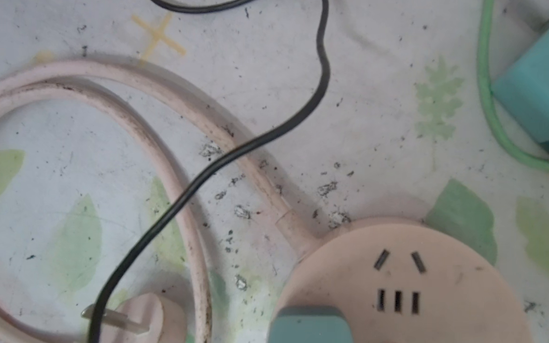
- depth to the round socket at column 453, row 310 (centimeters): 10.2
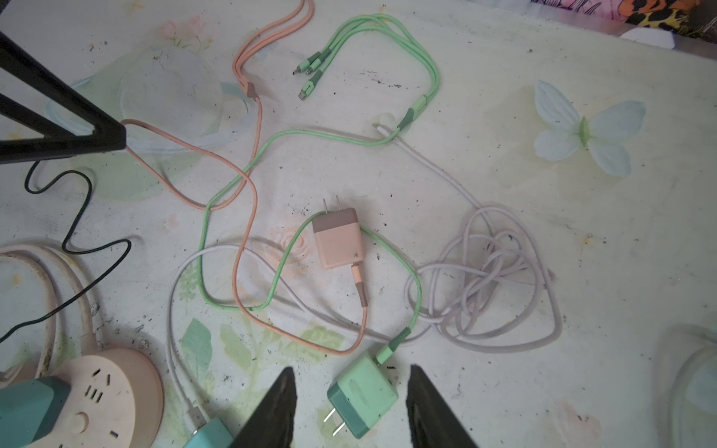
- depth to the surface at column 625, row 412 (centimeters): 20.2
